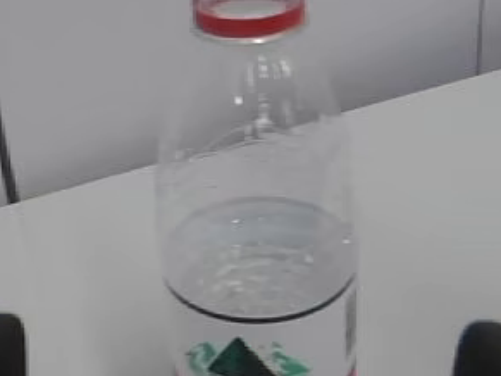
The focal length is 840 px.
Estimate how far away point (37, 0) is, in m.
0.498
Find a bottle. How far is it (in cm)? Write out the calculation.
Pixel: (255, 268)
Edges: (163, 269), (357, 255)
Size in the image = √((357 - 163)² + (269 - 255)²) = 195 px
Actual size ≈ 5.6 cm
Depth = focal length · actual size / size in the image = 840 · 5.6 / 195 = 24.1 cm
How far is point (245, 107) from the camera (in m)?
0.219
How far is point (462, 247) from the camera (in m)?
0.442
